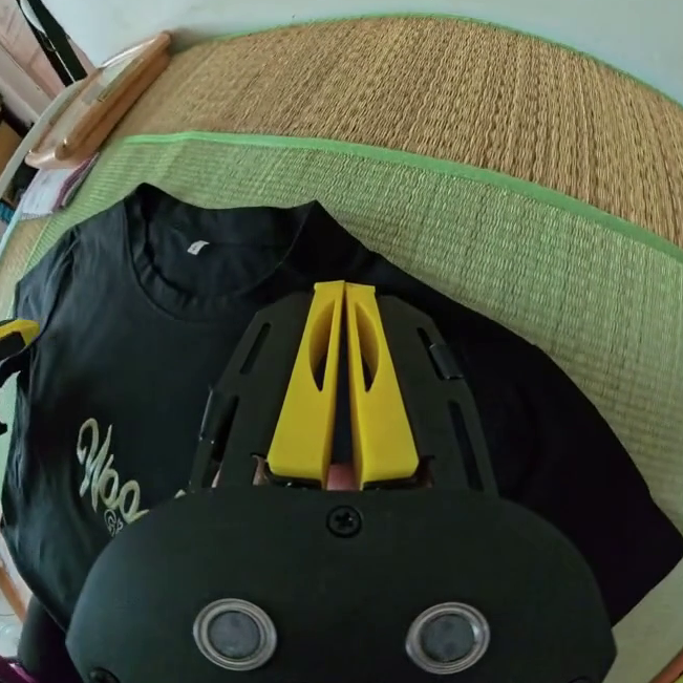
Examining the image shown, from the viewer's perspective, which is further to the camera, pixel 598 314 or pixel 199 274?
pixel 199 274

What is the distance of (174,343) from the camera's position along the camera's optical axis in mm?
250

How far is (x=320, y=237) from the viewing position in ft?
0.696

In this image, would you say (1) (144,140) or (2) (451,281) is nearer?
(2) (451,281)

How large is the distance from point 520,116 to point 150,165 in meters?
0.488

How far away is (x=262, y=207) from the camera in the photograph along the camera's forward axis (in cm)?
23.9

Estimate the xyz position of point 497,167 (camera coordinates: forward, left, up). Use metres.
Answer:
(0.211, -0.142, 0.151)

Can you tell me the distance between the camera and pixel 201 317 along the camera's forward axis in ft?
0.809

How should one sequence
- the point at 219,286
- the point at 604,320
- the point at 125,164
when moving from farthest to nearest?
1. the point at 125,164
2. the point at 219,286
3. the point at 604,320

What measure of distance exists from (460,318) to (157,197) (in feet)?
1.154

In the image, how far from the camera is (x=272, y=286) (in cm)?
22.6

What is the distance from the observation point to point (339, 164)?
0.811 feet

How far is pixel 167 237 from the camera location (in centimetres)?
27.5

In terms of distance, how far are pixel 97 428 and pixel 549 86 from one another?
664mm

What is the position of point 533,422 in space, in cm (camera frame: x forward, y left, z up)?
(16.8, -12.5, -5.7)

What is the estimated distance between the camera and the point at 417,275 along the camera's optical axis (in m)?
0.210

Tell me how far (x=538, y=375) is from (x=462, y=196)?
0.154 metres

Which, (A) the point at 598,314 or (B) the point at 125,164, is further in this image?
(B) the point at 125,164

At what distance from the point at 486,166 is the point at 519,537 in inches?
10.78

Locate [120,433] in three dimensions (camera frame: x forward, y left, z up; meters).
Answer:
(0.251, 0.227, -0.103)

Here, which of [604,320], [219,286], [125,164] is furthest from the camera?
[125,164]

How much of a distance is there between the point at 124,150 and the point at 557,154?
64.7 cm

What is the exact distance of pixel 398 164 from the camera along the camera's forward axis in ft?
0.765
